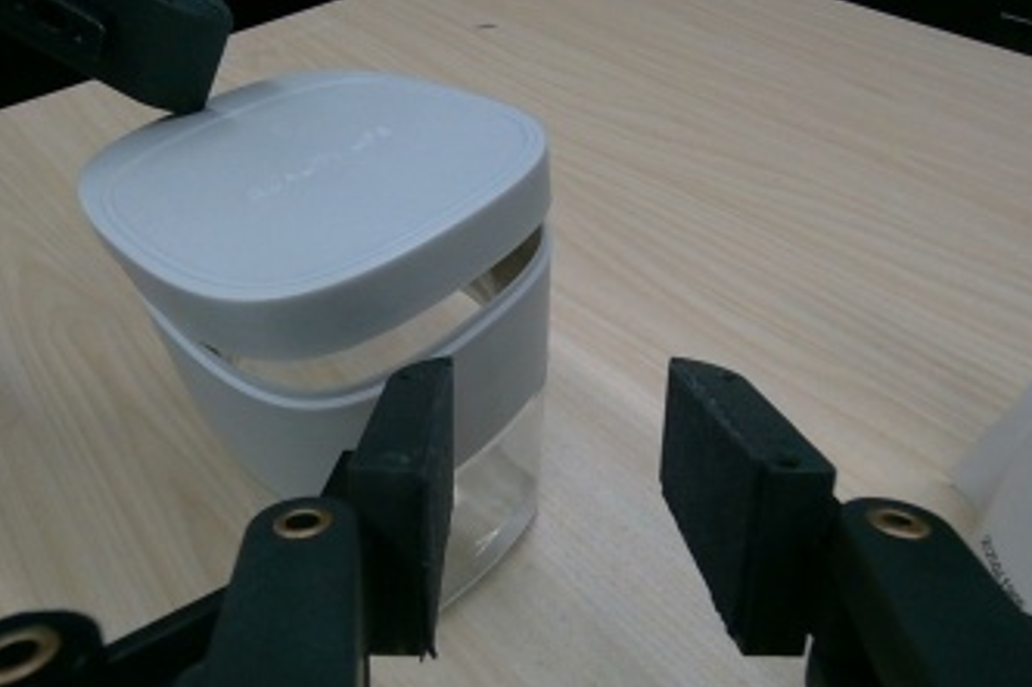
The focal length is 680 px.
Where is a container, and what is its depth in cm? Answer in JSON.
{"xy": [318, 212], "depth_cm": 12.1}
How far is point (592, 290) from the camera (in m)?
0.277
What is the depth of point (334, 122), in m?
0.144
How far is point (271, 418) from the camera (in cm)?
11.5
